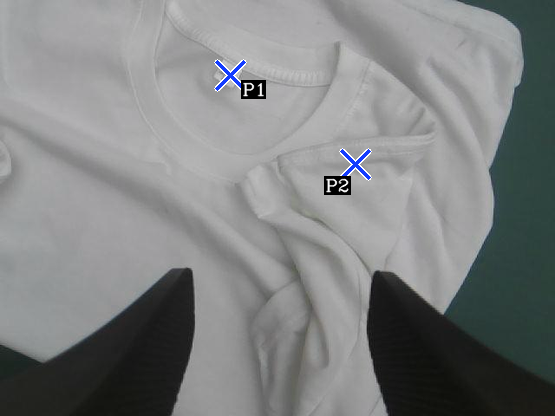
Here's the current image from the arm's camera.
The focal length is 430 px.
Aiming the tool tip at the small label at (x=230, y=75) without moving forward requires 36 millimeters left and 40 millimeters up.
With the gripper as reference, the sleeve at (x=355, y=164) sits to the right.
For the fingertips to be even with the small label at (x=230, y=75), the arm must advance 218 millimeters.
